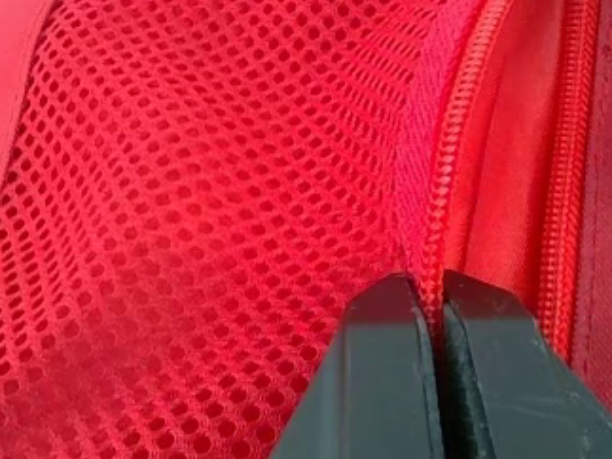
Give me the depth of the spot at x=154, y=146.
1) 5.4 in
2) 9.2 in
1
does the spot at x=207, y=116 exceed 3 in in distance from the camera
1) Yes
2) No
1
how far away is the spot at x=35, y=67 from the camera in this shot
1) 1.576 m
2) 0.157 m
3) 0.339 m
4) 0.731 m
2
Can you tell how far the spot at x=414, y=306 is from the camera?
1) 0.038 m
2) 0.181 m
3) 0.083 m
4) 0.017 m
3
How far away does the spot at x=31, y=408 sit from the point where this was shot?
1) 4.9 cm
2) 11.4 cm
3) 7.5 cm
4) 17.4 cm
2
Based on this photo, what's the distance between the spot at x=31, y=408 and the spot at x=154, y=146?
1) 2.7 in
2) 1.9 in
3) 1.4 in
2
